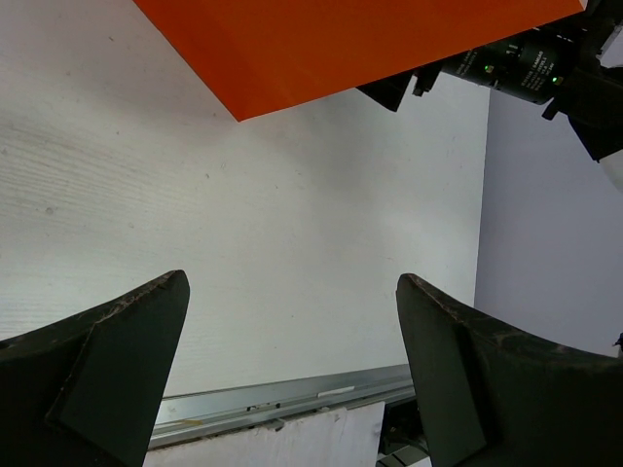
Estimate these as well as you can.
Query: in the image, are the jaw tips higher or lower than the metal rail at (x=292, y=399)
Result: higher
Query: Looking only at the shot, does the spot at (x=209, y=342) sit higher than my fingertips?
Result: no
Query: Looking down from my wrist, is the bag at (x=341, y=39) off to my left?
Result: no
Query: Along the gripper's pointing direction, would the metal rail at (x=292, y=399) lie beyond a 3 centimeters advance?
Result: yes
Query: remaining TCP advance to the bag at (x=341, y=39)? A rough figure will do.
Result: 17 centimeters
